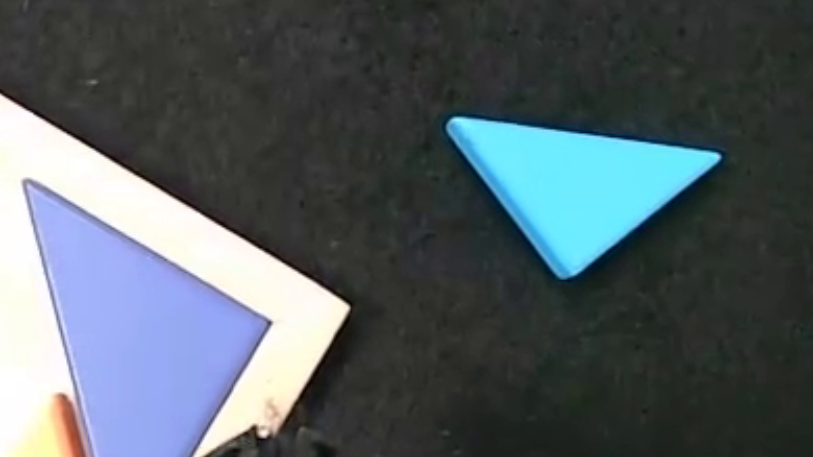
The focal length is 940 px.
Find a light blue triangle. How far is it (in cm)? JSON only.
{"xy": [586, 188], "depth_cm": 16.0}
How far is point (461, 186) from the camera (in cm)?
16.5
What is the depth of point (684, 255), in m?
0.167
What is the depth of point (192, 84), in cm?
16.2
